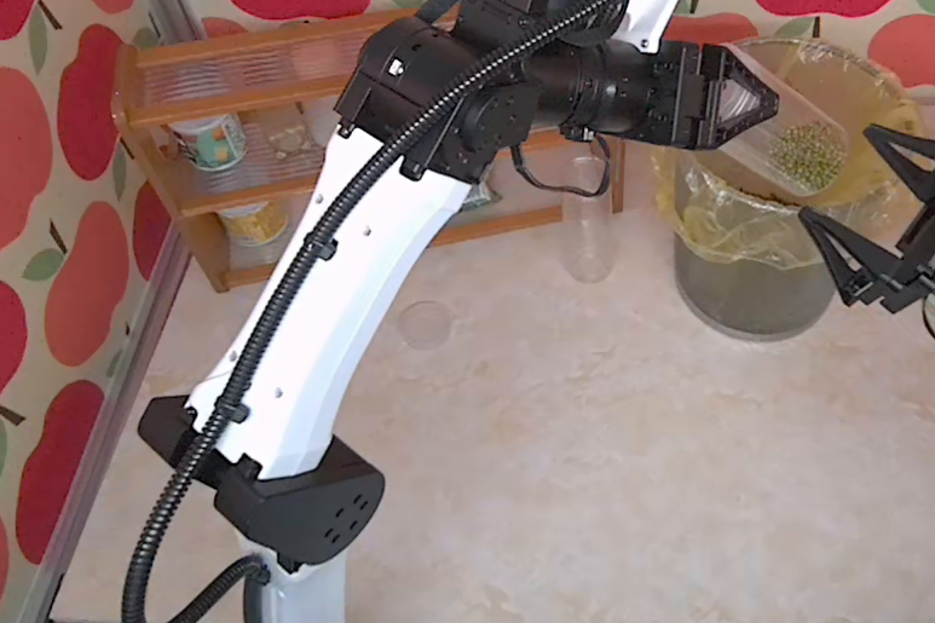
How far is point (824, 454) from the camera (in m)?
0.916
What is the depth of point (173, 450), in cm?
45.5
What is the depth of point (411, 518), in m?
0.882
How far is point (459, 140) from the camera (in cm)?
44.6
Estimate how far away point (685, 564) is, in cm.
84.6
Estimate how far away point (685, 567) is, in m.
0.843
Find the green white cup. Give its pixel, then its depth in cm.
(219, 143), 92.9 cm
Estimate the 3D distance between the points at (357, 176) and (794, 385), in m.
0.669
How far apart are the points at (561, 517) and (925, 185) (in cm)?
47.9
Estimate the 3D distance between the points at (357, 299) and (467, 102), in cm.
11.3
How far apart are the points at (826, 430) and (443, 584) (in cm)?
41.9
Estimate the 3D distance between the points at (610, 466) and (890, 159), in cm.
43.4
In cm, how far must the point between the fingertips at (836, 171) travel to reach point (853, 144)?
2.4
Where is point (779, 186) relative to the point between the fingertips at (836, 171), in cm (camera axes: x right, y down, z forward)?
-4.1, 1.2, 0.5
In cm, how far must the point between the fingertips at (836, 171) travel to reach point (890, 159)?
5.6
